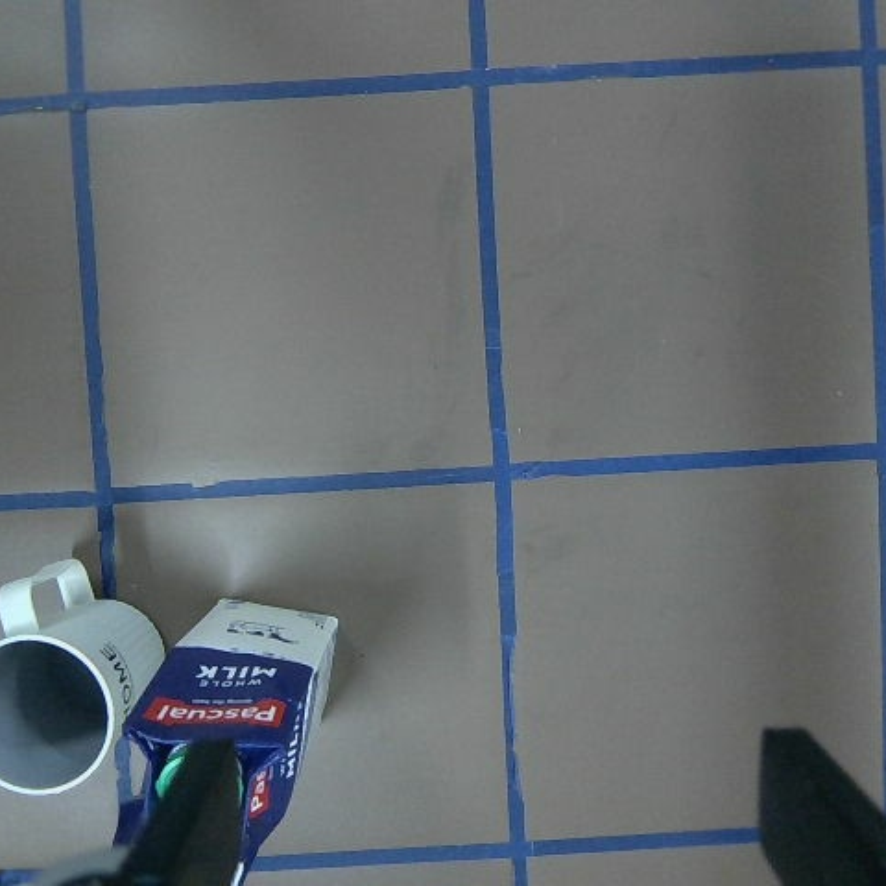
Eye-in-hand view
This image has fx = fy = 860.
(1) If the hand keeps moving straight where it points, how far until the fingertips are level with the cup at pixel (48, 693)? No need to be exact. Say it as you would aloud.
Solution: Three hundred forty-three millimetres.
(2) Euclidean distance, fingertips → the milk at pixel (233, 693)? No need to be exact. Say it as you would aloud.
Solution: Two hundred fifty-five millimetres.
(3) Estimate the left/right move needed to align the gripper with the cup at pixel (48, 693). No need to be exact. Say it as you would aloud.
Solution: Two hundred forty-three millimetres left.
